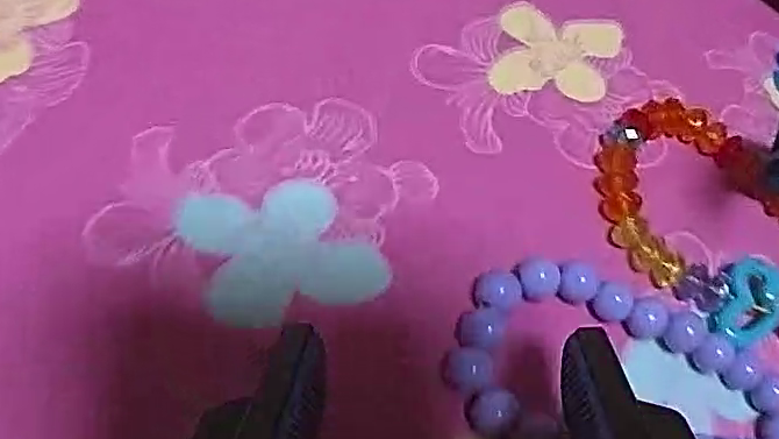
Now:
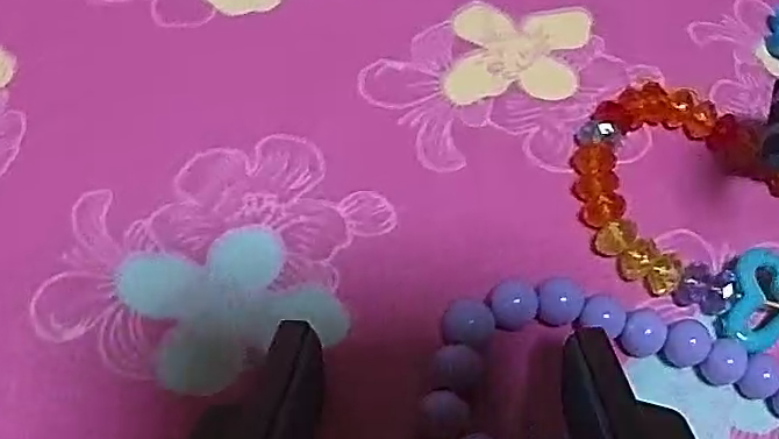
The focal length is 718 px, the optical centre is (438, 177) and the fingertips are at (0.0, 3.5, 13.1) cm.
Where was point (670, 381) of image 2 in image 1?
[665, 364]
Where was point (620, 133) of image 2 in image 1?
[641, 139]
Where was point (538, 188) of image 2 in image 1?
[566, 178]
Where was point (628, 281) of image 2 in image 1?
[637, 272]
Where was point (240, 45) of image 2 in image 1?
[302, 11]
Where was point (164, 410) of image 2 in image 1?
[212, 342]
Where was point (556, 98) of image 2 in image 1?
[586, 100]
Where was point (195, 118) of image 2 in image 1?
[256, 72]
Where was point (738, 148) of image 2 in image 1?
[742, 168]
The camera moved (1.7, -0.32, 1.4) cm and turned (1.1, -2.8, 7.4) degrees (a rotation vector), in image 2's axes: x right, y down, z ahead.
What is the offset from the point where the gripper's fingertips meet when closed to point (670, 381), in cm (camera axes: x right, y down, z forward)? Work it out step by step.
Match in image 1: (665, 364)
Lens distortion: large, but it has little effect on this depth
With the camera's turn undone = (665, 364) rotated by (-1.1, 2.8, -7.4) degrees = (729, 348)
Shift in x = 729 - 670 = 59 px
Pixels from centre = 729 - 438 = 291 px
Depth = (focal length × move right - pixels from centre × move ahead) / shift = (718 × 1.7 - 291 × 1.4) / 59 = (1220.6 - 407.4) / 59 = 813.2 / 59 = 13.8 cm
Right of the camera ≈ 4.8 cm
Down from the camera ≈ 4.2 cm
Offset = (right, down, depth) - fingertips = (4.8, 4.2, 13.8) - (0.0, 3.5, 13.1) = (4.8, 0.7, 0.7) cm
Between the fingers? maybe
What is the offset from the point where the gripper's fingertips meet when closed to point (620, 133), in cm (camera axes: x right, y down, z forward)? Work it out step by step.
Match in image 1: (641, 139)
Lens distortion: small
With the camera's turn undone = (641, 139) rotated by (-1.1, 2.8, -7.4) degrees = (673, 124)
Shift in x = 673 - 620 = 53 px
Pixels from centre = 673 - 438 = 235 px
Depth = (focal length × move right - pixels from centre × move ahead) / shift = (718 × 1.7 - 235 × 1.4) / 53 = (1220.6 - 329) / 53 = 891.6 / 53 = 16.8 cm
Right of the camera = (x - centre x) × depth / focal length = (620 - 438) × 16.8 / 718 = 4.3 cm
Down from the camera = (y - centre y) × depth / focal length = (133 - 177) × 16.8 / 718 = -1.0 cm
Offset = (right, down, depth) - fingertips = (4.3, -1.0, 16.8) - (0.0, 3.5, 13.1) = (4.3, -4.5, 3.7) cm
Between the fingers? no
